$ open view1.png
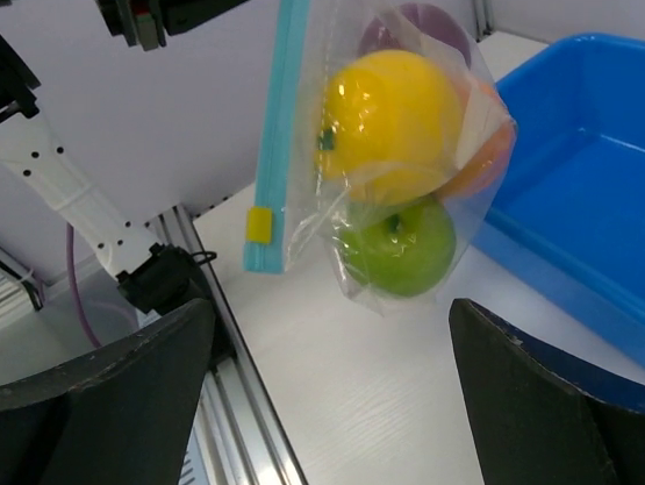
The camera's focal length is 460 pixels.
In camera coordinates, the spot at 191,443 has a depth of 20.3 in.
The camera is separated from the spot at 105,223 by 19.5 in.
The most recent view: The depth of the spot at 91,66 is 27.7 in.
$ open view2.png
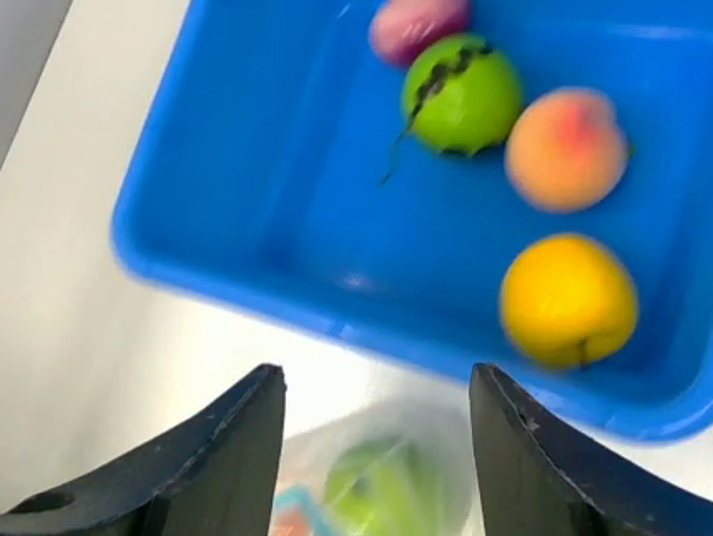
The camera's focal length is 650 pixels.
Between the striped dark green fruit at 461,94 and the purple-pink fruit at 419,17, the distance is 3.4 in.
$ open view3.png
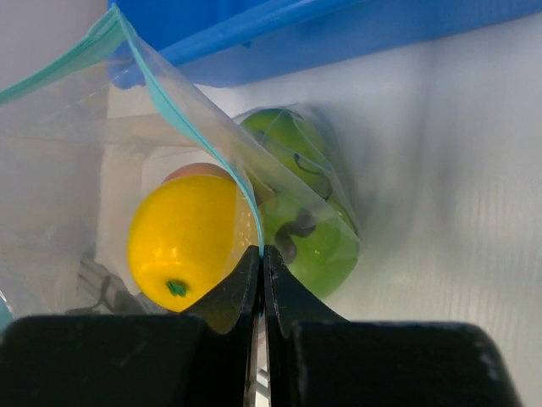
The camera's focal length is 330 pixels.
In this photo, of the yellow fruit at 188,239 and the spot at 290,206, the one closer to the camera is the yellow fruit at 188,239.
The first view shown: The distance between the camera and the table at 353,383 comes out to 19.4 in.
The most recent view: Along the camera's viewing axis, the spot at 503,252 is 8.2 in out.
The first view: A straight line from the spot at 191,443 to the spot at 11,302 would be 21.8 in long.
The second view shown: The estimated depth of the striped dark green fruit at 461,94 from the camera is 16.4 in.
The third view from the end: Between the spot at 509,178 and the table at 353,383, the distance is 13.3 in.
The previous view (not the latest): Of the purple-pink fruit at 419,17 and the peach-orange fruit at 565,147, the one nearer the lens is the peach-orange fruit.
